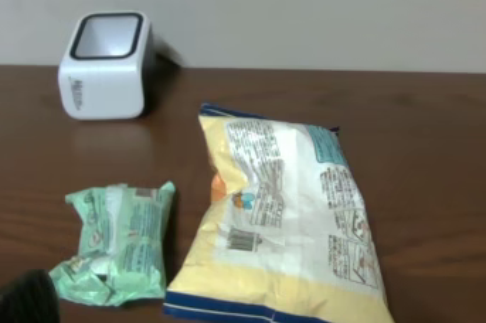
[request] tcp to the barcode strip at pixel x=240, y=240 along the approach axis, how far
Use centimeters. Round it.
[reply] 14 centimeters.
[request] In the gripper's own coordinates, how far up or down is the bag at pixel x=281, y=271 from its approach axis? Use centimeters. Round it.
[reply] You'd move 10 centimeters down.
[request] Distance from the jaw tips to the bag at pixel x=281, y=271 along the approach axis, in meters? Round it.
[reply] 0.12 meters.
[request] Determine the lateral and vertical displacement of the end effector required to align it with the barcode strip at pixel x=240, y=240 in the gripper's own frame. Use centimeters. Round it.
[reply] It's 3 centimeters left and 9 centimeters down.
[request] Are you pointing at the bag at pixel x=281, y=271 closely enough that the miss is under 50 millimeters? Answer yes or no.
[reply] No.
